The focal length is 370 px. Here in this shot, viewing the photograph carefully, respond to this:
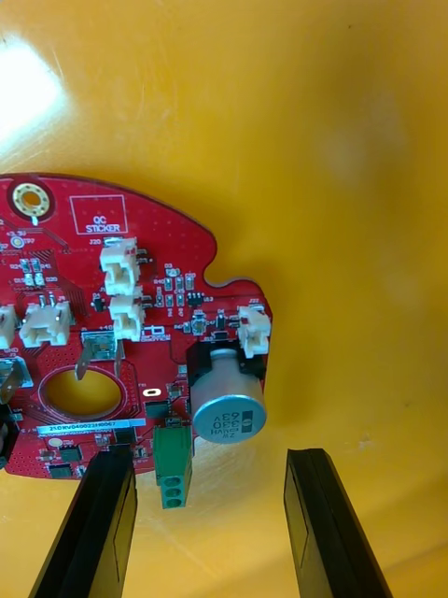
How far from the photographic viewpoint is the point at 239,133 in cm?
7.7

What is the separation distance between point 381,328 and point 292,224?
41mm

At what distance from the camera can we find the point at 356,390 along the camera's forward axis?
0.109 meters

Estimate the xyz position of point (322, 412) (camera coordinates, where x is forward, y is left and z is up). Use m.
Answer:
(0.112, -0.033, -0.037)

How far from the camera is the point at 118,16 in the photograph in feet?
0.220

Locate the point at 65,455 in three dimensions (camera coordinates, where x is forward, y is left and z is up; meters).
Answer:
(0.100, 0.041, -0.046)

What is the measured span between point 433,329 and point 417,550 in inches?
4.18

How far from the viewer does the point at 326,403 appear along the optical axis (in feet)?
0.362

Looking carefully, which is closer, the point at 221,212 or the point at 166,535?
the point at 221,212

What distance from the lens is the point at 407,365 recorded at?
0.352ft

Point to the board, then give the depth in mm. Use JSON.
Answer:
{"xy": [140, 280], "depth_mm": 76}

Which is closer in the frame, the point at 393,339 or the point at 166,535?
the point at 393,339

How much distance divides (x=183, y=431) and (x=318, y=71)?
0.295 feet

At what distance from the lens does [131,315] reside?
0.072m

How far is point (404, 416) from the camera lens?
11.6 centimetres

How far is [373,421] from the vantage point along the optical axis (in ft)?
0.379

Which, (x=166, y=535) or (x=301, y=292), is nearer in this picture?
(x=301, y=292)

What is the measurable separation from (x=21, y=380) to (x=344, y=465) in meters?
0.104
